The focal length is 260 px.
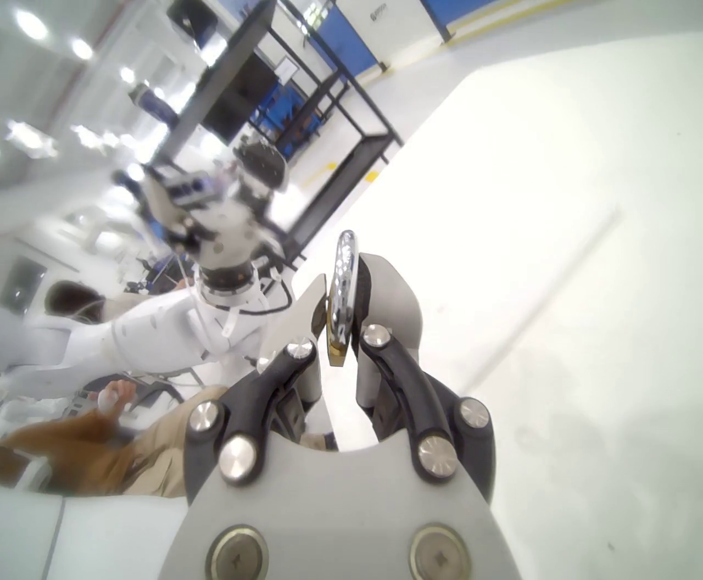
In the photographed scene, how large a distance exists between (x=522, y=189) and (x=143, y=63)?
5361 mm

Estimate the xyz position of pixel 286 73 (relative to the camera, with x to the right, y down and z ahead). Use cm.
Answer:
(-77.5, -253.4, 320.9)

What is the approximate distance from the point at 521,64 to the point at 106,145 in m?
5.638

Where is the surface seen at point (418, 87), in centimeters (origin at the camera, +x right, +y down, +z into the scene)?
(64.2, -174.4, 237.6)

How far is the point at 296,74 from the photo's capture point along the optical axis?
10.748 ft

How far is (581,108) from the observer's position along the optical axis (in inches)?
11.06

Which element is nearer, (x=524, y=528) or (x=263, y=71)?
(x=524, y=528)

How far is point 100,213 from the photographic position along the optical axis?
4173mm

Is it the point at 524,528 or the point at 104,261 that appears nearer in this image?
the point at 524,528

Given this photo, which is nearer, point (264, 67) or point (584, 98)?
point (584, 98)

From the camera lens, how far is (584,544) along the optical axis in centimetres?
12.8

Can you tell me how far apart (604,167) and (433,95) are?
2298 millimetres

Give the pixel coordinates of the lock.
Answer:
(335,336)

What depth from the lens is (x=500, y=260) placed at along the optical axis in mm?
263

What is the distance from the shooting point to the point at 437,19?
90.18 inches

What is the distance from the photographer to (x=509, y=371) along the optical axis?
0.207 meters

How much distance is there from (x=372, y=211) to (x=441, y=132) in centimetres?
18.9

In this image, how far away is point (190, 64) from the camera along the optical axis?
3661 mm
